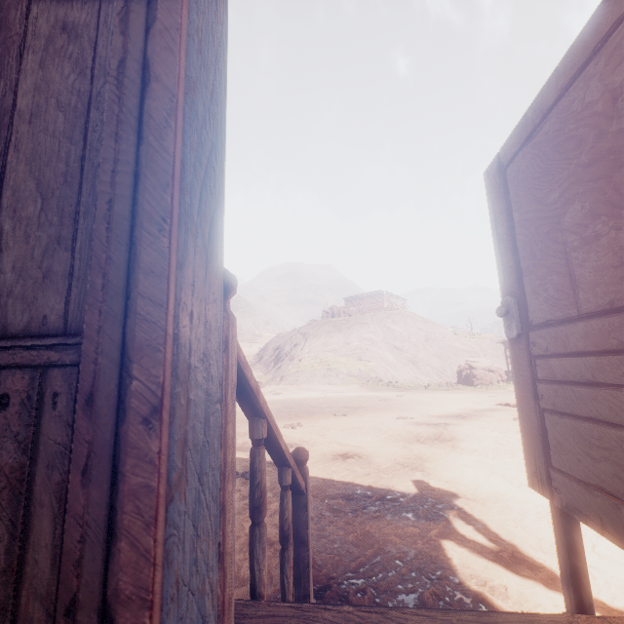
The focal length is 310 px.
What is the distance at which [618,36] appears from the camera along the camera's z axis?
3.90 ft

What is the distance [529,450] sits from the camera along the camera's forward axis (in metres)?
1.94

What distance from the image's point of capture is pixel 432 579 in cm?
256

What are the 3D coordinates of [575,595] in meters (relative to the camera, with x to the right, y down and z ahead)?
(1.51, 1.62, 1.78)

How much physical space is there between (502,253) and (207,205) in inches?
82.6

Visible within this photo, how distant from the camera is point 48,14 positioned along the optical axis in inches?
30.7

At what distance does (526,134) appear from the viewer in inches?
70.7

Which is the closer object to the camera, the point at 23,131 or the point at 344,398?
the point at 23,131

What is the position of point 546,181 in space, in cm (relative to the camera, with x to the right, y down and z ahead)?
(124, -69, 165)

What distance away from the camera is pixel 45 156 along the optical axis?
2.31 feet

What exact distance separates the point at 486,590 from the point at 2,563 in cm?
316

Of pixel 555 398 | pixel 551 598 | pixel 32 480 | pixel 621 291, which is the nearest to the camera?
pixel 32 480

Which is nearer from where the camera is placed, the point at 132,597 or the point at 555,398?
the point at 132,597

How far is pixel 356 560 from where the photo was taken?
2.83 m

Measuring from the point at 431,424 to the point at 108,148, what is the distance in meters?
9.13

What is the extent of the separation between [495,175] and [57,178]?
247 centimetres

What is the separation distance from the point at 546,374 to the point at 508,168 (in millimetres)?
1308

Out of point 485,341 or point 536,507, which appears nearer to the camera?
point 536,507

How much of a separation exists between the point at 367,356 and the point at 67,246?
30910 mm

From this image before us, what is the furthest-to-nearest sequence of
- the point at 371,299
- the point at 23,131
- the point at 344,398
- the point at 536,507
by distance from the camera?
the point at 371,299
the point at 344,398
the point at 536,507
the point at 23,131

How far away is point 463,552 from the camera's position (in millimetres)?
2910

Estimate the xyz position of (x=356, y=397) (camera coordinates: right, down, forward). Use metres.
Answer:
(2.57, 4.95, 18.09)

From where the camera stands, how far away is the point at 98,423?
488 millimetres
